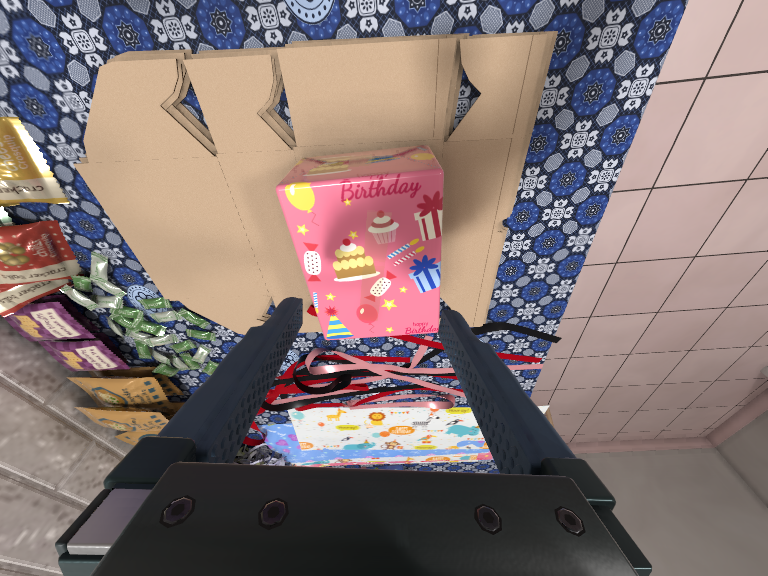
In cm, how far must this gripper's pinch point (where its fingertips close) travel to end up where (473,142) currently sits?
18.9

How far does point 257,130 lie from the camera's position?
24.5cm

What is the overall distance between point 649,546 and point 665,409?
32.73 inches

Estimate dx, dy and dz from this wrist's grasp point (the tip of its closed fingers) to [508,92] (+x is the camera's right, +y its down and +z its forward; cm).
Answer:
(10.7, -17.5, 6.1)

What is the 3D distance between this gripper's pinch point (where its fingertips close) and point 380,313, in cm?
10.2

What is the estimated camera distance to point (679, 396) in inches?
71.71

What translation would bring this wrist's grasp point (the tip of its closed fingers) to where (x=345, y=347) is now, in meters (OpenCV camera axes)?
(-0.052, 0.074, 0.264)

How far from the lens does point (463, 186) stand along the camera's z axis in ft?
0.901

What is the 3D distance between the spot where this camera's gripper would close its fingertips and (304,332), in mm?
261

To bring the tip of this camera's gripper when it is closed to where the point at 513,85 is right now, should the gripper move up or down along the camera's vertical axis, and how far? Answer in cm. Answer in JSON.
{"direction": "up", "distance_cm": 17.9}

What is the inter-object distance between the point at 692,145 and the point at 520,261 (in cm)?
110.6

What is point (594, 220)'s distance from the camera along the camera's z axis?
1.003 feet

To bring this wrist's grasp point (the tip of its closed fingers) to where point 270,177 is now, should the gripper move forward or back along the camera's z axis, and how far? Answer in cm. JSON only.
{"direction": "forward", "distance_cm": 10.2}

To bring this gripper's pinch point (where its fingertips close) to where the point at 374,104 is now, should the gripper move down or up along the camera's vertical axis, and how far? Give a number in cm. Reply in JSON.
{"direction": "up", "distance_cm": 16.8}

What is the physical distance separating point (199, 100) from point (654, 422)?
2.974m

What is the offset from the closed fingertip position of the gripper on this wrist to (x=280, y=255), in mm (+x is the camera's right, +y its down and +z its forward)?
(-111, -54, 154)

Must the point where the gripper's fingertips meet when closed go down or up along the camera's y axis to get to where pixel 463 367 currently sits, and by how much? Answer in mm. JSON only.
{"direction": "down", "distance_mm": 18}

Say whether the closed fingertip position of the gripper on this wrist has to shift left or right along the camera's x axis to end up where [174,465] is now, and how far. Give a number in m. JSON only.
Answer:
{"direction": "left", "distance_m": 0.032}

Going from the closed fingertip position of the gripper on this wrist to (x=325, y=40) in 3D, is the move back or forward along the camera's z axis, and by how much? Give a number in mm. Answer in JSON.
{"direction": "forward", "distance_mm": 47}

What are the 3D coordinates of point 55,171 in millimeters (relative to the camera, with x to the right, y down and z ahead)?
(-317, -112, 273)
